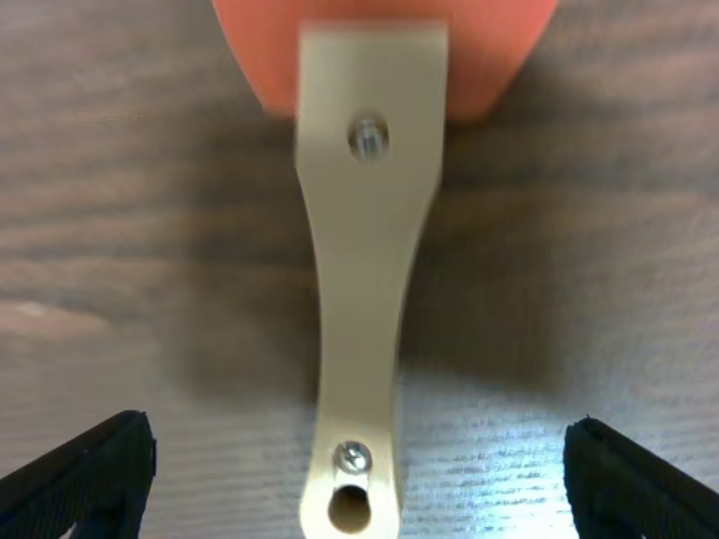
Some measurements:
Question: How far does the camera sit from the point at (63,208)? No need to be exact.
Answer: approx. 14 cm

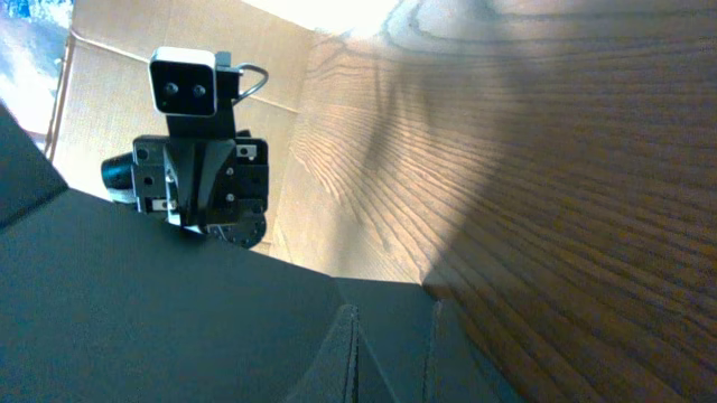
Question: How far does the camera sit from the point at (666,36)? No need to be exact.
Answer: approx. 16 cm

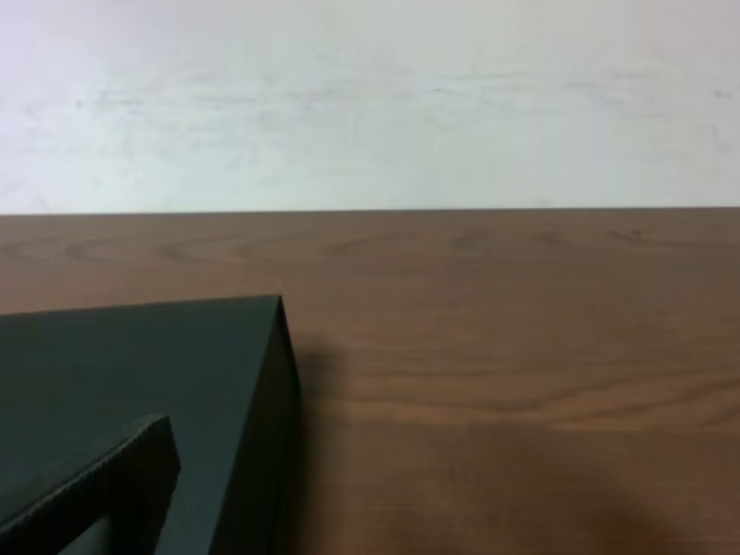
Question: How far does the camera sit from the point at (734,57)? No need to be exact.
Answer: approx. 48 cm

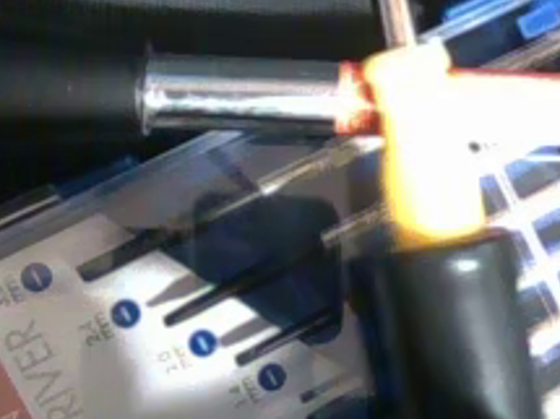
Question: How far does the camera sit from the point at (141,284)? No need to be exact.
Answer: approx. 13 cm

